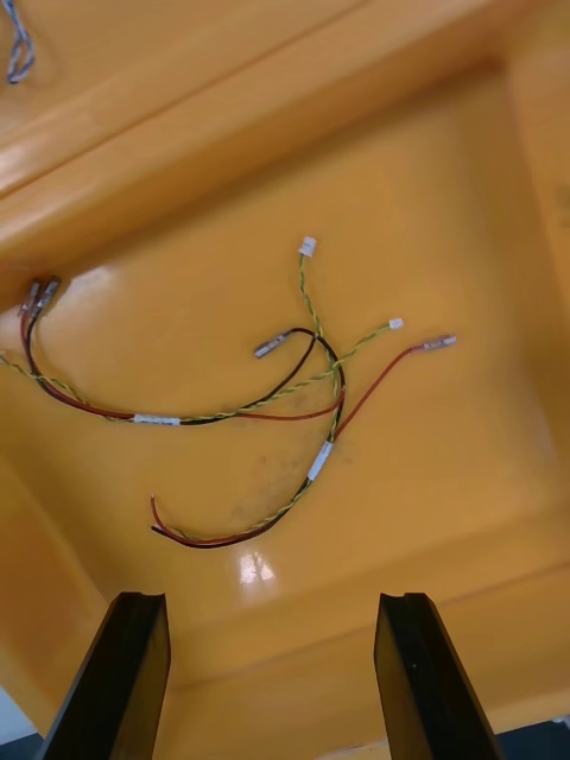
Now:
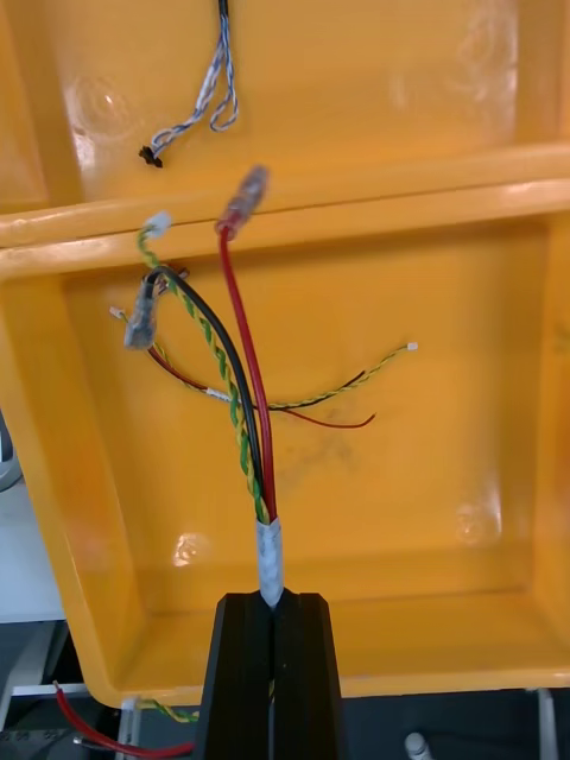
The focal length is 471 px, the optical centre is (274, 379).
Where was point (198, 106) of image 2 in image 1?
out of view
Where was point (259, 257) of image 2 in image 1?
[136, 232]
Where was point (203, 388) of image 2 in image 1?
[129, 417]
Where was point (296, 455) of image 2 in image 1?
[272, 464]
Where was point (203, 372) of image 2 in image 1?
[123, 398]
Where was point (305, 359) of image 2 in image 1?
[241, 342]
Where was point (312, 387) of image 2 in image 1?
[262, 375]
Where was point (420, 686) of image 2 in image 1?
[517, 719]
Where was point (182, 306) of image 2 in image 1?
[68, 325]
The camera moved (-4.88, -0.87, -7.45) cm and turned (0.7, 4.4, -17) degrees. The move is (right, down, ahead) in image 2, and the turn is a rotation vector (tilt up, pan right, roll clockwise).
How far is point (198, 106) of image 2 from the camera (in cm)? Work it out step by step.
Match in image 1: out of view, so can't triangulate
Depth: about 26.2 cm
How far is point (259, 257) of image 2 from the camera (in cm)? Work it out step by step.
Match in image 1: (136, 232)
Lens distortion: small
Corrected for the turn = (136, 232) rotated by (-0.7, -4.4, 17) degrees = (147, 195)
Parallax in x = 147 - 259 = -112 px
Pixels from centre = 147 - 274 = -127 px
Depth = (focal length * move right - pixels from centre * move ahead) / parallax = (471 * (-4.88) - (-127) * (-7.45)) / (-112) = (-2298.48 - 946.15) / (-112) = -3244.63 / (-112) = 29.0 cm
